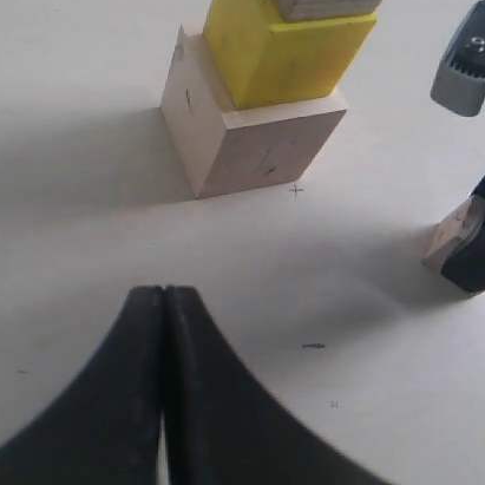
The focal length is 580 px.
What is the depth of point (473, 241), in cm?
33.3
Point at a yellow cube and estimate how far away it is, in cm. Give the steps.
Location: (274, 60)
Edges: (209, 10), (340, 78)
Size in pixels = √((340 − 209)² + (78 − 10)²) = 148 px
True size ≈ 8.2 cm
Distance = focal length × true size / size in pixels = 580 × 8.2 / 148 = 32.1 cm
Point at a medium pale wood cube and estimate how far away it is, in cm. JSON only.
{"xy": [231, 149], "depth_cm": 33.5}
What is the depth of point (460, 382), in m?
0.343
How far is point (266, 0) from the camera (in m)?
0.282
